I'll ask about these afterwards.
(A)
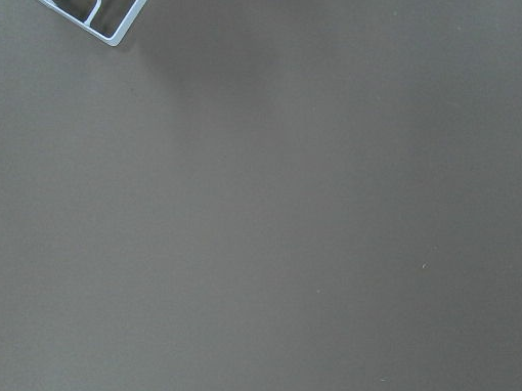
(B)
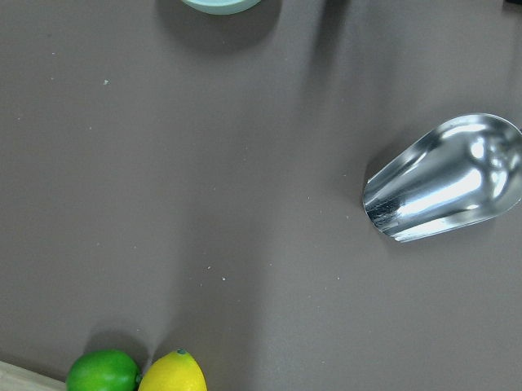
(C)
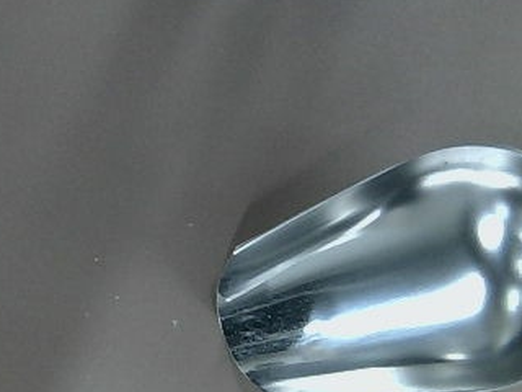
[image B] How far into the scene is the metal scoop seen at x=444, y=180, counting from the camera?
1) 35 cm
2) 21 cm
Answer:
1
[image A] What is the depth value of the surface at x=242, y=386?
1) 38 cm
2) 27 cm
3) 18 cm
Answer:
1
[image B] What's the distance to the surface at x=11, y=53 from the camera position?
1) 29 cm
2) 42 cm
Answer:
2
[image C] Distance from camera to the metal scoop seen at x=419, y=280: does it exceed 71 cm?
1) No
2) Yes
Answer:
1
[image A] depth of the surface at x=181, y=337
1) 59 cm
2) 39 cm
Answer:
2
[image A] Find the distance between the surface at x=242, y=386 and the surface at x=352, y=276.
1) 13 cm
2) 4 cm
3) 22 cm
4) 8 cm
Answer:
1
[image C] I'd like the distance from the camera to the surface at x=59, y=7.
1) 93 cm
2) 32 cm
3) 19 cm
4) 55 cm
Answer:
2
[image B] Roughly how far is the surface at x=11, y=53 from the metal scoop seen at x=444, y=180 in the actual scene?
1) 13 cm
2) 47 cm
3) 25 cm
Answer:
2
